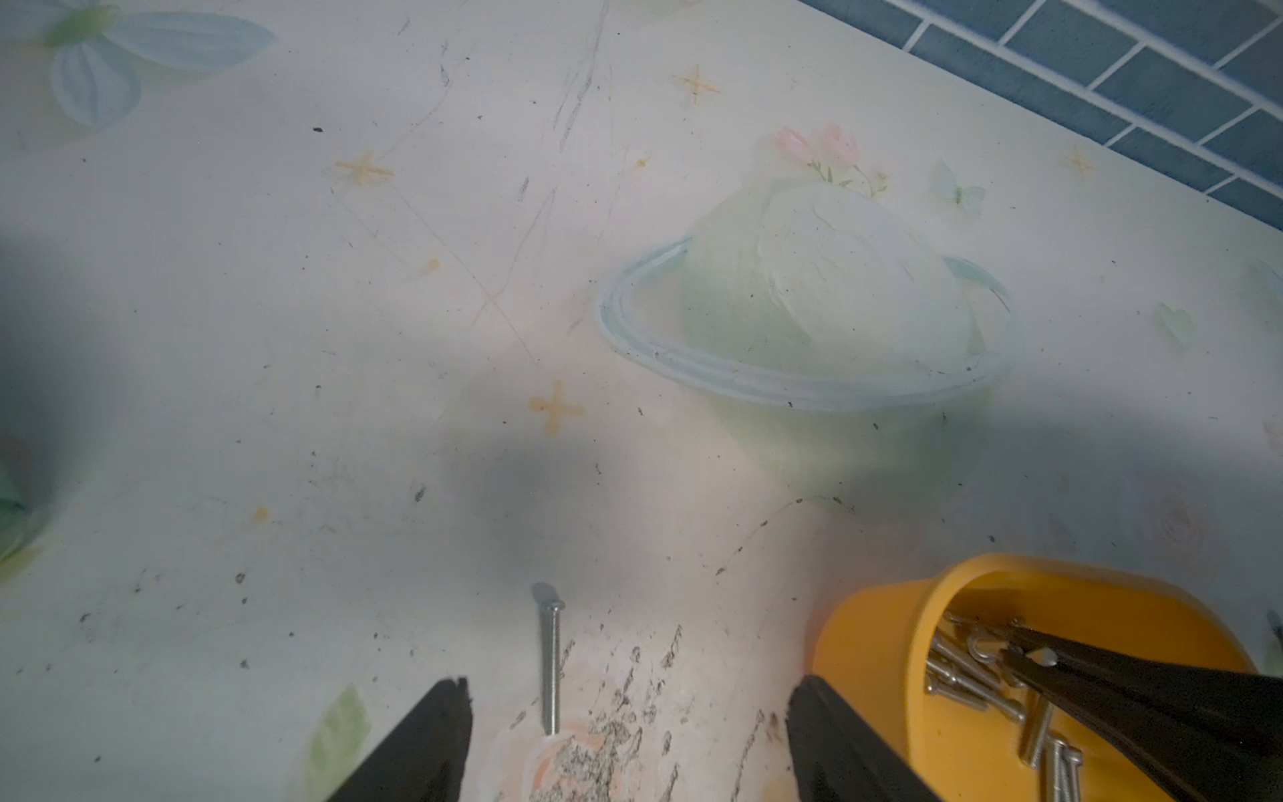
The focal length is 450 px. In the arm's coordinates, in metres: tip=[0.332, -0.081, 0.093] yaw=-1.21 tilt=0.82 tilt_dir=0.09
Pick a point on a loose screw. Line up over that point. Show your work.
Loose screw: at (555, 669)
Spot straight below the gripper: (568, 640)
Error right in the picture ~ -0.004 m
Error up in the picture ~ -0.009 m
Picture right, in the arm's axes = (cos(yaw), sin(yaw)) = (cos(-1.21), sin(-1.21)) = (0.353, -0.936)
Picture up, in the arm's axes = (-sin(yaw), cos(yaw)) = (0.936, 0.353)
Move = error right * picture right + error up * picture up = -0.004 * (0.353, -0.936) + (-0.009) * (0.936, 0.353) = (-0.010, 0.001) m
Target = tip + move = (0.332, -0.081) + (-0.010, 0.001) = (0.322, -0.080) m
Distance to move = sqrt((-0.010)**2 + 0.001**2) = 0.010 m
Lined up already (within 0.02 m)? 0.010 < 0.02, so yes
